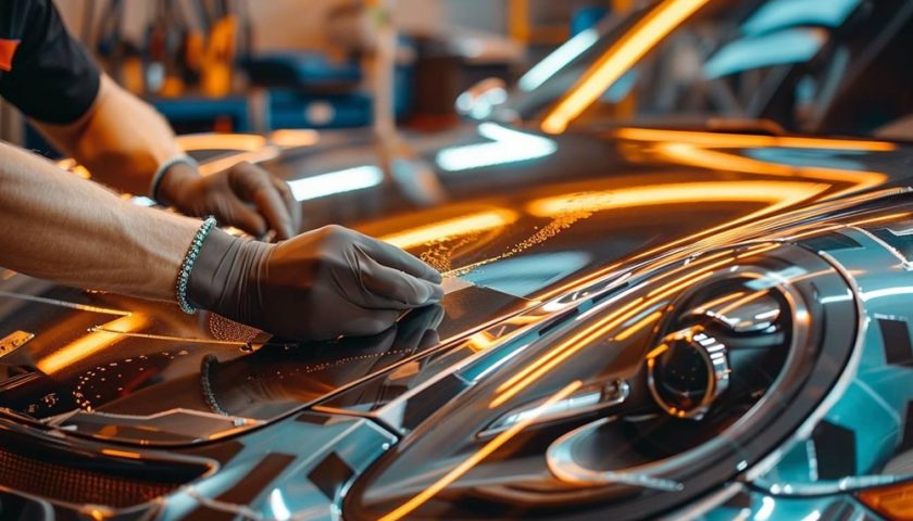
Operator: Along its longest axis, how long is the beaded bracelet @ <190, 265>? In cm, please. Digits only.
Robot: 6
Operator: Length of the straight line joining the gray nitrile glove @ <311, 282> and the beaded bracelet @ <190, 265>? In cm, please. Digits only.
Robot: 9
